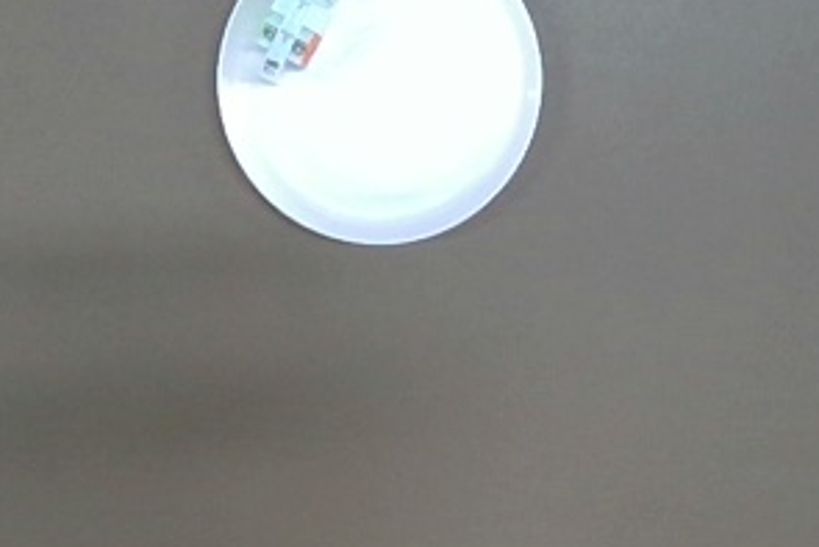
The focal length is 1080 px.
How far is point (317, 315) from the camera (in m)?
0.647
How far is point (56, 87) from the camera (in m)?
0.626
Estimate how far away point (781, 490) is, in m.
0.662
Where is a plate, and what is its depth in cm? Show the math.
Pixel: (378, 145)
Opposite edges: (217, 80), (539, 80)
Size in the image = 539 − 217 = 322 px
Real size ≈ 18.4 cm
Depth = focal length × real size ÷ size in the image = 1080 × 18.4 ÷ 322 = 61.7 cm
